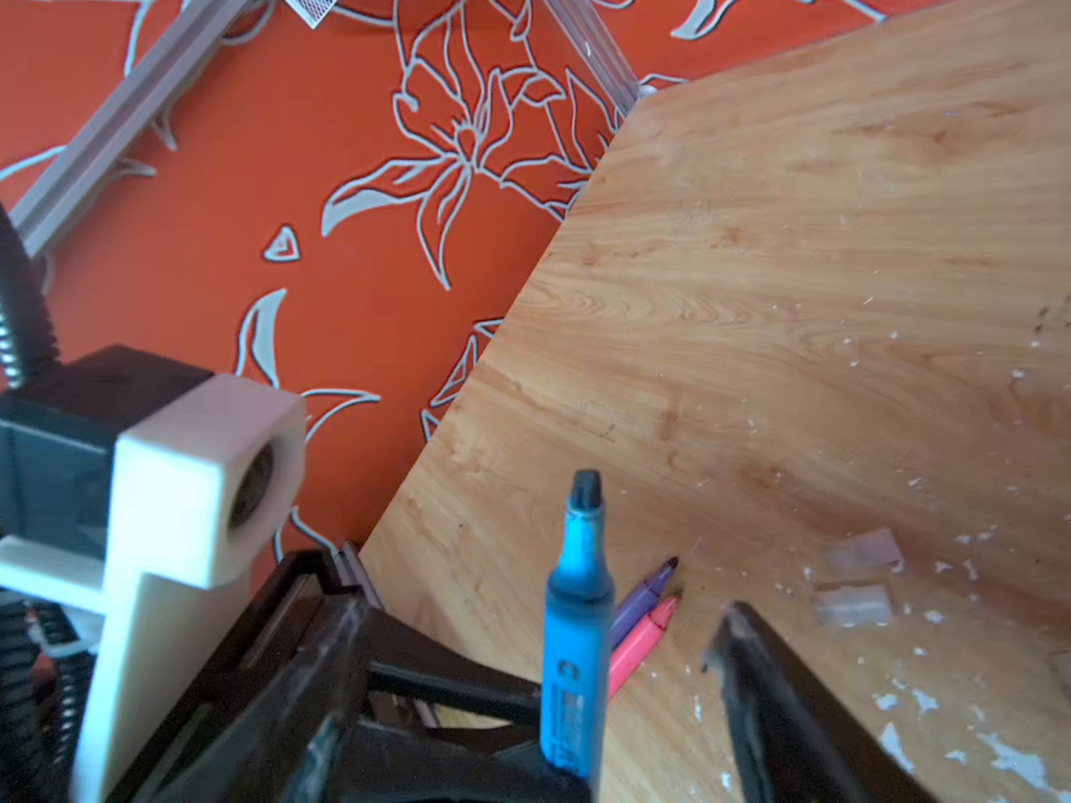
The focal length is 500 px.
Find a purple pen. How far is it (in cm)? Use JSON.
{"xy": [643, 598], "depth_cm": 32.9}
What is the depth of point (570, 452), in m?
0.460
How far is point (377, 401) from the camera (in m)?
0.642
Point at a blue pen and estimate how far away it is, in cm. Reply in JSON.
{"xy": [578, 586], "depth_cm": 10.0}
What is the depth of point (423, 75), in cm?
61.5
